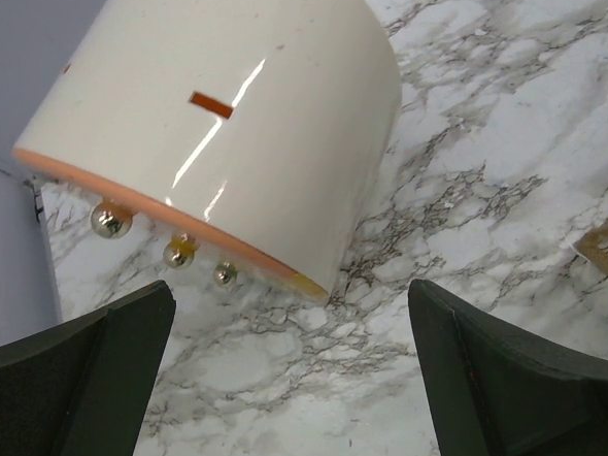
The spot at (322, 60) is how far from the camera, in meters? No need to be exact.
Roughly 0.23 m

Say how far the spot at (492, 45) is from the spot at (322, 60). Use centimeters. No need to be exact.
Roughly 30 cm

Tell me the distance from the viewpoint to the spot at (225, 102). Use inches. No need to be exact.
Roughly 8 in

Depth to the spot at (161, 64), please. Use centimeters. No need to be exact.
Roughly 21 cm

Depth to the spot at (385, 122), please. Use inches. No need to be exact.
Roughly 12 in

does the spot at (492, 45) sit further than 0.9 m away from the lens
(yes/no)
No

